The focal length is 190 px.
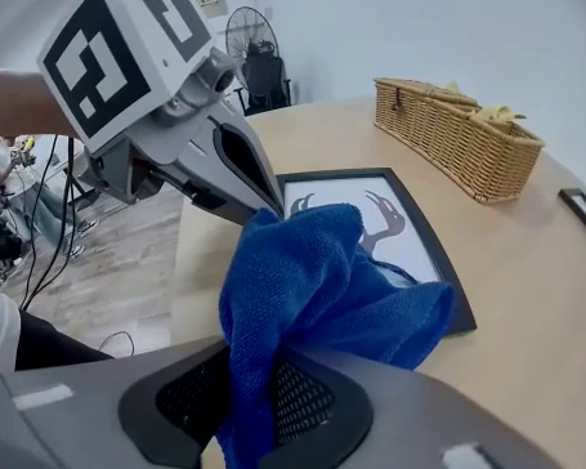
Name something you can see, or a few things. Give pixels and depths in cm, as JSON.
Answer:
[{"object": "cloth", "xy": [313, 291], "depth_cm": 9.6}]

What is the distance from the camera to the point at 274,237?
98 millimetres

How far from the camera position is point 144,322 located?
2.832 ft

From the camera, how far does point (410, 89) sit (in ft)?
0.856

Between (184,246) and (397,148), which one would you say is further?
(397,148)

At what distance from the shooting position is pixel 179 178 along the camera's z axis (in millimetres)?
103

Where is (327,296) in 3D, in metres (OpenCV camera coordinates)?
(0.019, 0.033, 0.101)

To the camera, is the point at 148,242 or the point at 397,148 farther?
the point at 148,242

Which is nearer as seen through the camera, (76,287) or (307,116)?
(307,116)

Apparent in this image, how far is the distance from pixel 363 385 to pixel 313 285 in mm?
50

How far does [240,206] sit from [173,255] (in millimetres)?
1352

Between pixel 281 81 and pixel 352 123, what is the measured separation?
212.6 cm

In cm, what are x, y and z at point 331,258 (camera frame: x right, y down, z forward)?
(2.0, 1.2, 10.1)

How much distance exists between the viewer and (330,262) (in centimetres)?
10.1

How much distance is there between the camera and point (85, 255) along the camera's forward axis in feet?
4.112

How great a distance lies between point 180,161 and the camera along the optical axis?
9.2 cm

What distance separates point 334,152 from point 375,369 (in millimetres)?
309

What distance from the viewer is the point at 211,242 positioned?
19.0cm
